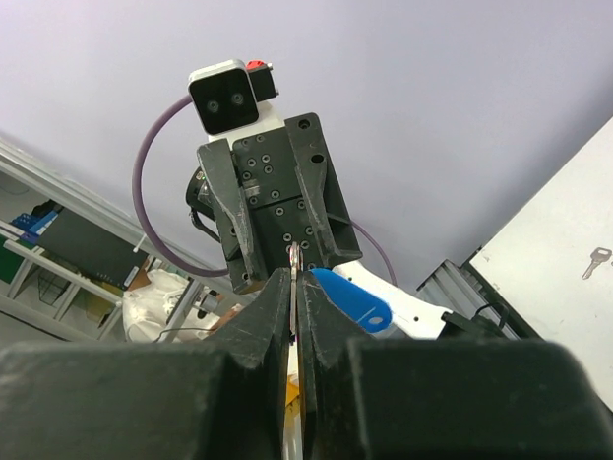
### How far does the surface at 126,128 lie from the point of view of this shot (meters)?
Depth: 0.646m.

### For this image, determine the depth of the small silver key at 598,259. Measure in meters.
Close to 0.556m.

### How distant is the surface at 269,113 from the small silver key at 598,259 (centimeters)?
Around 54.0cm.

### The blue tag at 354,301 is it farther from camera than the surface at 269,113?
No

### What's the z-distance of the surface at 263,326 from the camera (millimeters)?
About 90mm from the camera.

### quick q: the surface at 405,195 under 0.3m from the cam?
No

